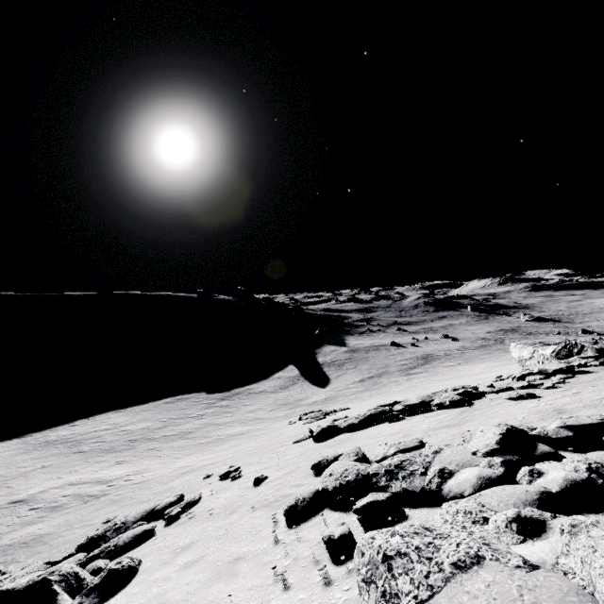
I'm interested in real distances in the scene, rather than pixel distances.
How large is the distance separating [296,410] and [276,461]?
815 inches

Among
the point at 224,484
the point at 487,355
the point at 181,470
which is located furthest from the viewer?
the point at 487,355

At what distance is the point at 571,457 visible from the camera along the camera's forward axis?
5.50 metres

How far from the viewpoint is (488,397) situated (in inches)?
487

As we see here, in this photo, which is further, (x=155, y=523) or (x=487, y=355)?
(x=487, y=355)

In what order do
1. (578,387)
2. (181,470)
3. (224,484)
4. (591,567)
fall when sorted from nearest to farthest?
(591,567), (578,387), (224,484), (181,470)

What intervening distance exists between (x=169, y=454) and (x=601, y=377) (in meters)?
26.5

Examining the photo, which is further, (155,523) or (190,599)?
(155,523)

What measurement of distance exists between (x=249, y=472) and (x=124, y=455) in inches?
703

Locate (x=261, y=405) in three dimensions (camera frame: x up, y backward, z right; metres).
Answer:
(-12.82, -37.47, -4.98)

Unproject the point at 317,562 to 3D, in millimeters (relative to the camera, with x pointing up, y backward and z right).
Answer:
(-4320, -5000, 258)

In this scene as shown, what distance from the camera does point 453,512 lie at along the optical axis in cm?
434

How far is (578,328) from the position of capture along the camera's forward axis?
252 ft

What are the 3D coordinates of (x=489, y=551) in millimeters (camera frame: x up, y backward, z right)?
(-2667, -3227, 2001)

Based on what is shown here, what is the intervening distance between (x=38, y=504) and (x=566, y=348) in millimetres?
37978

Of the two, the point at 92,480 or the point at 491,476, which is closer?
the point at 491,476

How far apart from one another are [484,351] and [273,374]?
3646cm

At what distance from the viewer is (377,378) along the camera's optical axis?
4100 centimetres

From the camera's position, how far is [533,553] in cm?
312

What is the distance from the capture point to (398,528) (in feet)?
13.3

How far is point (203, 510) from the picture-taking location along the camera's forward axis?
9969 millimetres

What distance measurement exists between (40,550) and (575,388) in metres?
21.5

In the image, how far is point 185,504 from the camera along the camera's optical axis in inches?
427
